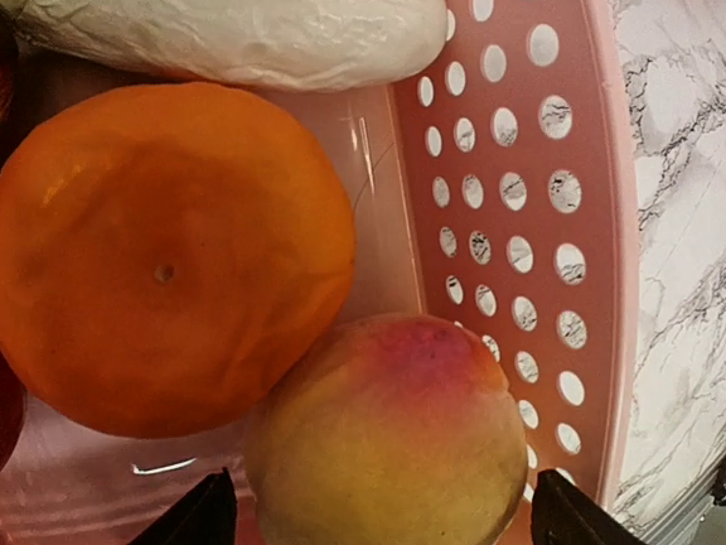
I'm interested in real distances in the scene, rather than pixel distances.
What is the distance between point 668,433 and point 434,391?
0.273 metres

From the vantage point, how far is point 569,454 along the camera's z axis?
88mm

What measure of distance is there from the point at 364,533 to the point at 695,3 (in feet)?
1.109

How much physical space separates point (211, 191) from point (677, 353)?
11.07 inches

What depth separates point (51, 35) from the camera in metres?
0.067

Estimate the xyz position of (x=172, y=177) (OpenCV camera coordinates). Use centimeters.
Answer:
(-3.3, -1.6, 6.8)

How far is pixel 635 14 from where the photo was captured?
165 millimetres

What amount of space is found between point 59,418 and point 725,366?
1.398 feet

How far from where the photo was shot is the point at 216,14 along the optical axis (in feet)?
0.222

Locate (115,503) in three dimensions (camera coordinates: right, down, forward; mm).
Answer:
(-91, 84, 122)

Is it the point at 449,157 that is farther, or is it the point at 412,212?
the point at 412,212

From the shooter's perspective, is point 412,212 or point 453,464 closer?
point 453,464

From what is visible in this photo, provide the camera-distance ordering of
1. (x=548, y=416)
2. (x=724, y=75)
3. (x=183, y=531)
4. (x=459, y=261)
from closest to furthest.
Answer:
(x=183, y=531) → (x=548, y=416) → (x=459, y=261) → (x=724, y=75)

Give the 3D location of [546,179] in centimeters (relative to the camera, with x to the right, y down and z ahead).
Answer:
(3.7, -1.9, 7.9)

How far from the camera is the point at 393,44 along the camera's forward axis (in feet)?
0.262

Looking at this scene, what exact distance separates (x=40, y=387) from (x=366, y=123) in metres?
0.114

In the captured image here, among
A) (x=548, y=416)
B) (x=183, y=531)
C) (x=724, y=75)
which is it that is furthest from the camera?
(x=724, y=75)

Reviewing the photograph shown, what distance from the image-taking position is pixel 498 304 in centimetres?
10.3

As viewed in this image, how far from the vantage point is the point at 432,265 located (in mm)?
129

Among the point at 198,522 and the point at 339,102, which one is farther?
the point at 339,102

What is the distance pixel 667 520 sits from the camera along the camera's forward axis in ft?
0.901

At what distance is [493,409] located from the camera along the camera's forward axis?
82 mm

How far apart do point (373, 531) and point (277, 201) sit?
0.216ft
